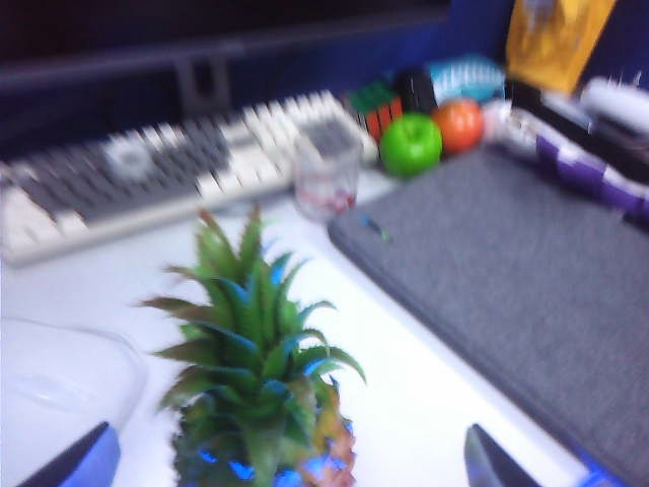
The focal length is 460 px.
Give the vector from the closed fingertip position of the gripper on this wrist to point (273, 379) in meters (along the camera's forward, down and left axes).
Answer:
(0.101, 0.020, 0.016)

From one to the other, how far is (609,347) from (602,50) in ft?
1.833

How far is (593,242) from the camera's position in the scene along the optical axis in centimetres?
50.1

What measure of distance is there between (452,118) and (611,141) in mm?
195

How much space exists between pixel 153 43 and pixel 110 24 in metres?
0.040

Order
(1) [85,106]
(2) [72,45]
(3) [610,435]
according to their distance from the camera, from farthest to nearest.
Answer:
(1) [85,106], (2) [72,45], (3) [610,435]

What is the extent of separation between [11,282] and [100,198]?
0.118 meters

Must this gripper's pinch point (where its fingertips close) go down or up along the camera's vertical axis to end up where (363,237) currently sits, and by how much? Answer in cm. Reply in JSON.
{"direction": "up", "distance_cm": 4.5}

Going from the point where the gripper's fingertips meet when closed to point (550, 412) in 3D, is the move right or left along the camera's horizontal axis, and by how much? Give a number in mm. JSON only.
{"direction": "right", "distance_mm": 174}

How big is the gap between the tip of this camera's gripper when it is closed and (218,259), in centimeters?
10.4

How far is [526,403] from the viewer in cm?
36.3

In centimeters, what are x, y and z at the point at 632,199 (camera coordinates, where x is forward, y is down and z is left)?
(51.7, -5.1, -33.4)

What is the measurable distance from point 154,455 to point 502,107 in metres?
0.567

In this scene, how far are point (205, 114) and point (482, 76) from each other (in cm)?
43.6

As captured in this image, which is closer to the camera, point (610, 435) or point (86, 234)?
point (610, 435)

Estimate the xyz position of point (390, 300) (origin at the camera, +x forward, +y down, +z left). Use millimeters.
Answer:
(455, 56, -57)

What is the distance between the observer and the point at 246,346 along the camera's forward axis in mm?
184

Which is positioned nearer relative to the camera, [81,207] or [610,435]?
[610,435]

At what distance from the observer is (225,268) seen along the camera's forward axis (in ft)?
0.611

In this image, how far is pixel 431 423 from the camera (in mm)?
359

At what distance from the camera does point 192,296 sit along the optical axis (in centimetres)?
44.9

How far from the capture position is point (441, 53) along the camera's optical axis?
795mm

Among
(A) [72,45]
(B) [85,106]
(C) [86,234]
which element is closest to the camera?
(A) [72,45]

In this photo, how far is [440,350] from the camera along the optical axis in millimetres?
411

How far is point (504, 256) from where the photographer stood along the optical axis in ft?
1.579

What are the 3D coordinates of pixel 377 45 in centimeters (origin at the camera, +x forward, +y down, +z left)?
(72.3, -31.2, -7.0)

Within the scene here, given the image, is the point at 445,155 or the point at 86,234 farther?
the point at 445,155
